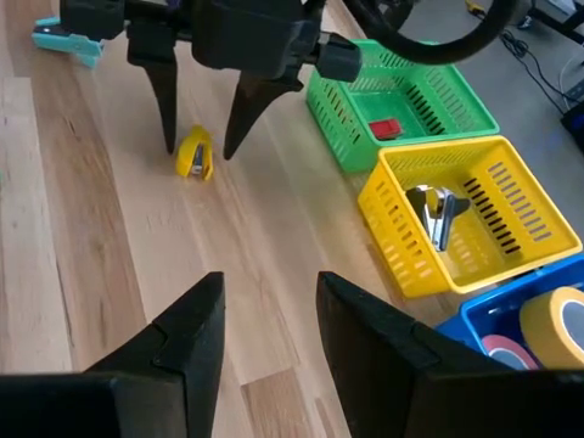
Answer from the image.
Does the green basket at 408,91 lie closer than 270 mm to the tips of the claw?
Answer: no
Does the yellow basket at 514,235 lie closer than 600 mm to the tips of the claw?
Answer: yes
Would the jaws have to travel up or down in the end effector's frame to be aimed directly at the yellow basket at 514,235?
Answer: down
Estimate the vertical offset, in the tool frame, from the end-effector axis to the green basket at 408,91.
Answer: up by 36 mm
